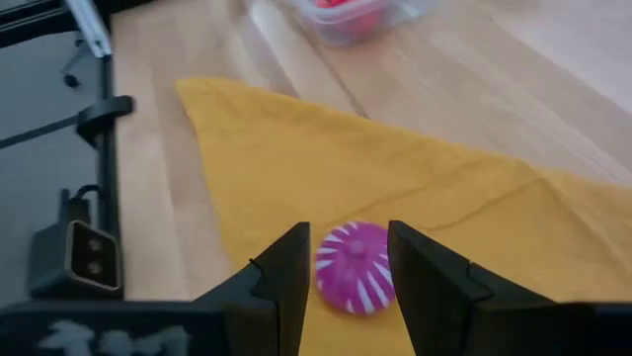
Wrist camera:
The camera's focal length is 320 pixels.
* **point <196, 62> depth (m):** 0.376
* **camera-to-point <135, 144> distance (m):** 0.310
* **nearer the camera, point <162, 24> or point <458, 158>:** point <458, 158>
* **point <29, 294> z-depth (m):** 0.179
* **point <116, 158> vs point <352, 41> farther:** point <352, 41>
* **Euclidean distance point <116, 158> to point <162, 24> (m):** 0.238
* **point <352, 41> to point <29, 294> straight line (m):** 0.344
